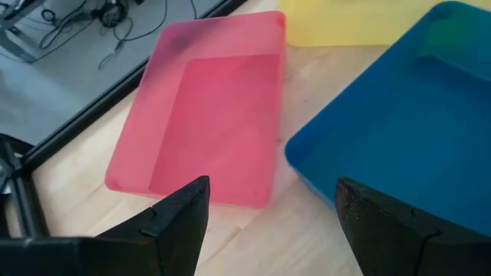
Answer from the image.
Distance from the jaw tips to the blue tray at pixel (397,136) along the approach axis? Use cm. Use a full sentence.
The axial distance from the jaws to the blue tray at pixel (397,136) is 17.2cm.
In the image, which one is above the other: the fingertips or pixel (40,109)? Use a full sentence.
Pixel (40,109) appears above the fingertips in the image.
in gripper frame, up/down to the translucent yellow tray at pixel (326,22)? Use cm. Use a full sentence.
In the end effector frame, the vertical misalignment between the approach axis and the translucent yellow tray at pixel (326,22) is 9.0cm up.
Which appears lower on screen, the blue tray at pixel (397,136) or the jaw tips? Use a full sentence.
In the 2D image, the jaw tips appear lower than the blue tray at pixel (397,136).
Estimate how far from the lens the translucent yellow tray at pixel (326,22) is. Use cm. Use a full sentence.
Seen from the camera, the translucent yellow tray at pixel (326,22) lies at a depth of 32.3cm.
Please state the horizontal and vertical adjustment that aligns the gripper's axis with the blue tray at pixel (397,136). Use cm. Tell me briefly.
Move the gripper 16.2cm right and 3.7cm down.
